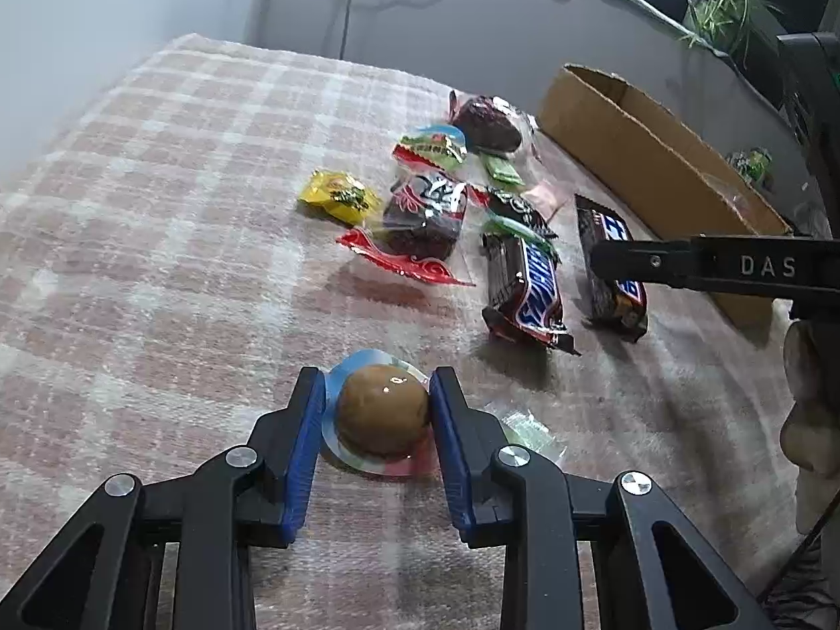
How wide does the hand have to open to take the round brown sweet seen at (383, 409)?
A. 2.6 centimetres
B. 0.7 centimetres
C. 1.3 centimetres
A. 2.6 centimetres
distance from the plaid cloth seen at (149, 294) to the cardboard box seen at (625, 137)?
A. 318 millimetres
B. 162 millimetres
A. 318 millimetres
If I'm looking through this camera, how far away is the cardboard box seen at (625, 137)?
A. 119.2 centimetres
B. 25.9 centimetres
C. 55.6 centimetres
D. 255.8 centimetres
B. 25.9 centimetres
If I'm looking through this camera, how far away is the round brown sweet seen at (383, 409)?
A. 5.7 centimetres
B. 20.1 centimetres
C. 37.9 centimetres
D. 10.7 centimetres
D. 10.7 centimetres
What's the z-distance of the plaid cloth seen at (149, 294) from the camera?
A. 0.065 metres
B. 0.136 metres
B. 0.136 metres
